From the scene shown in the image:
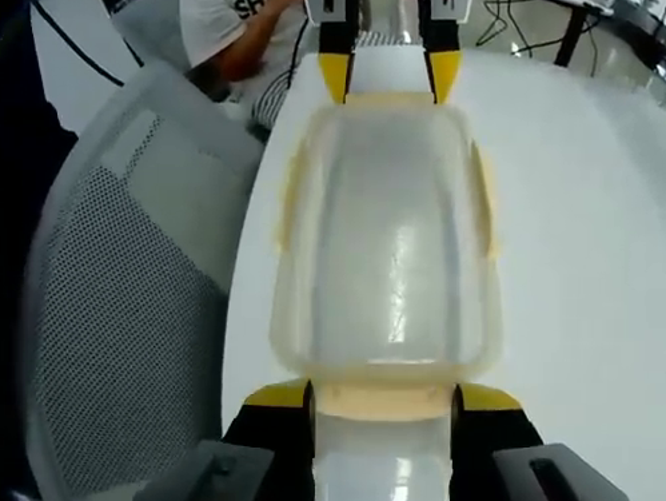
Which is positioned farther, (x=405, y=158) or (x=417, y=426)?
(x=405, y=158)

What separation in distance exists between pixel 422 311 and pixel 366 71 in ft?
1.074

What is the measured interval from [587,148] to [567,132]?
3.3 cm

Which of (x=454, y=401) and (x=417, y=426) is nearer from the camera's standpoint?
(x=454, y=401)

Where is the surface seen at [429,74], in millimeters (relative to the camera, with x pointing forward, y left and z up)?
(152, -58, 117)

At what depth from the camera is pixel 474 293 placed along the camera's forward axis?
175 mm

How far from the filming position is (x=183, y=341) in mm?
229

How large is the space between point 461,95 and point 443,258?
0.231 metres

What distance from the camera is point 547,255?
7.47 inches

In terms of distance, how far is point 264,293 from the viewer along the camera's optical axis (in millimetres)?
233

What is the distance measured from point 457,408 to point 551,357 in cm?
15.1

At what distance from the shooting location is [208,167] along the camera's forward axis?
0.872ft

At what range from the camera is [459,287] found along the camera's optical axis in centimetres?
17.5

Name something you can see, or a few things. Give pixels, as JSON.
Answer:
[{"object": "seated person", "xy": [239, 8]}]

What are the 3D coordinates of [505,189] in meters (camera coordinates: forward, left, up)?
(0.222, -0.156, 0.059)

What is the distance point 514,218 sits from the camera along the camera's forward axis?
0.210 metres

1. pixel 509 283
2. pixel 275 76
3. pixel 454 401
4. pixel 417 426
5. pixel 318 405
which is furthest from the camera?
pixel 275 76

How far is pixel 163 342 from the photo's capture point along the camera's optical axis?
21.1cm
